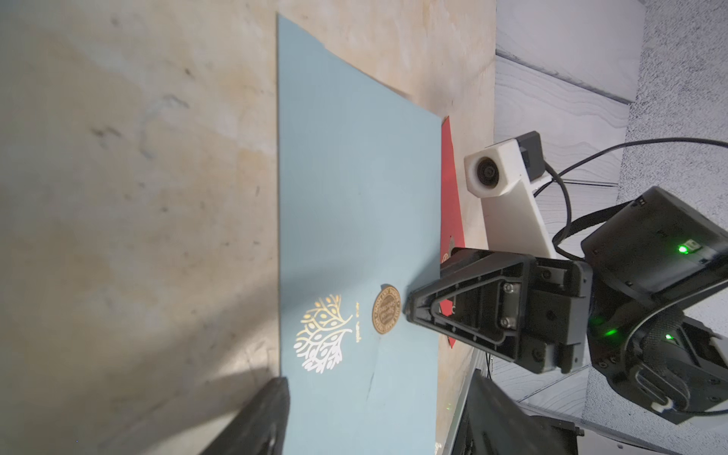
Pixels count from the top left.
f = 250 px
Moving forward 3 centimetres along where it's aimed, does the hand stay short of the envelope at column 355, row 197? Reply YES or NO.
YES.
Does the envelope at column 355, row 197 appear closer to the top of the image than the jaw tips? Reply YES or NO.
YES.
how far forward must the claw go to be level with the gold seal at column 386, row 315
1.7 inches.
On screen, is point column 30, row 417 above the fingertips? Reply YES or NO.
NO.
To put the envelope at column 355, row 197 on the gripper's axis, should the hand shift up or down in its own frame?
Up.
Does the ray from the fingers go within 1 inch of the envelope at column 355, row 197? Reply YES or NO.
NO.
